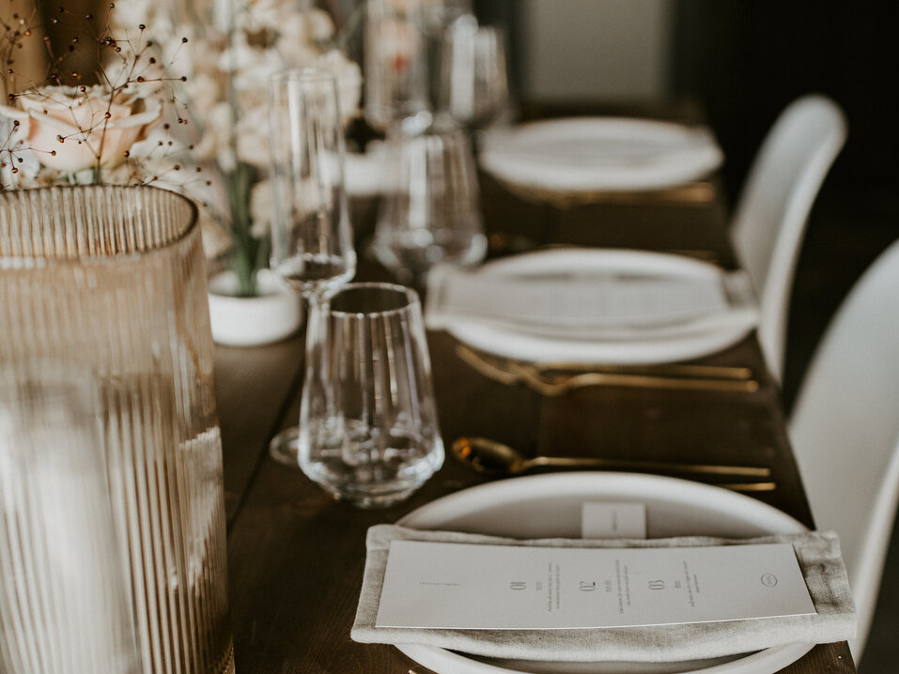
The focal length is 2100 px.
[request] What's the distance to the linen napkin @ (626, 639) from the camera position? Tell me briefly.
[reply] About 91.7 centimeters from the camera.
[request] Roughly how far is the spot at (403, 467) from the linen napkin @ (626, 639) in the actual scene? Tell me briefly.
[reply] My estimate is 21.6 centimeters.
[request] Measure the straight-line distance from the spot at (315, 251) to the spot at (271, 641). Tell me briefly.
[reply] roughly 32.9 centimeters
[request] Guess how far the spot at (313, 232) is from the lens. Tell me briefly.
[reply] 119.7 centimeters.
[request] camera to the spot at (403, 467) distance pls
Tell me briefly.
[reply] About 108.4 centimeters.
[request] Given the spot at (271, 641) and the spot at (315, 251), return the one farther from the camera. Tell me briefly.
[reply] The spot at (315, 251).
